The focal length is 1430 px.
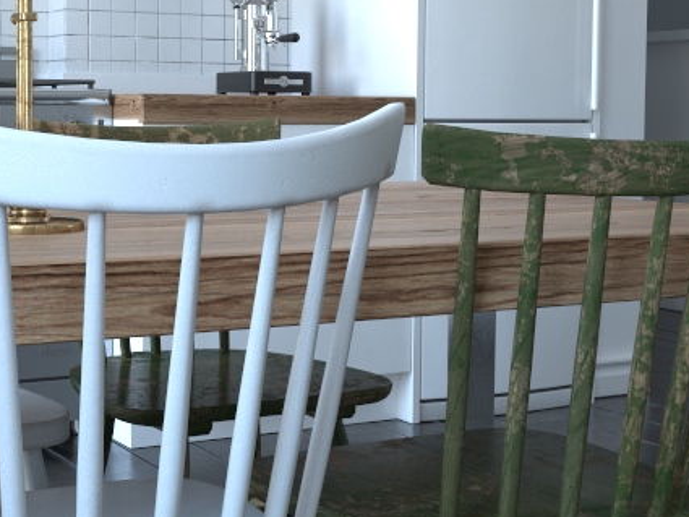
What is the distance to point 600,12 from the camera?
408 centimetres

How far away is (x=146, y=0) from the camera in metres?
4.11

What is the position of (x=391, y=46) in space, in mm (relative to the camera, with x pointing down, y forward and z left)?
(-579, 3881, -127)

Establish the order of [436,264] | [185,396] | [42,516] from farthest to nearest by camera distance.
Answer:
1. [42,516]
2. [436,264]
3. [185,396]

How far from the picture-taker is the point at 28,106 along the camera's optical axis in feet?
4.69

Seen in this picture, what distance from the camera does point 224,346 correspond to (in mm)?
2331

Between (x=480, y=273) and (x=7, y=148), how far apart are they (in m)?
0.50

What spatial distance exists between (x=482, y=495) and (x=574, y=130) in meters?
2.69

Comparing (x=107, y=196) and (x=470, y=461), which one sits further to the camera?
(x=470, y=461)

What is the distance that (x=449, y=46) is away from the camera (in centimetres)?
381

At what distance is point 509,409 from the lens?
1.30m

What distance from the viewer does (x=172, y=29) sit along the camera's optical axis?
416cm

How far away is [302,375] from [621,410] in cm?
309

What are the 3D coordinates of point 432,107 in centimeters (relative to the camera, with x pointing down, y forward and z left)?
(-40, 381, -23)

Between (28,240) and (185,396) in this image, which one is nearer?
(185,396)

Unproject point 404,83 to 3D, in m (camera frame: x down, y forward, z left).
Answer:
(-0.47, 3.83, -0.16)

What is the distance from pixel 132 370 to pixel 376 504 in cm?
80

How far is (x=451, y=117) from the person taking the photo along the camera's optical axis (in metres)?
3.84

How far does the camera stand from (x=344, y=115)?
12.1 feet

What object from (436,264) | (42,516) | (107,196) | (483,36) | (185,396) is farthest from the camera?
(483,36)

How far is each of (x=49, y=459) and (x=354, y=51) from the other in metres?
1.45

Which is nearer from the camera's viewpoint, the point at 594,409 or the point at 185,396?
the point at 185,396

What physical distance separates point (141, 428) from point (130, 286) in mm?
2486
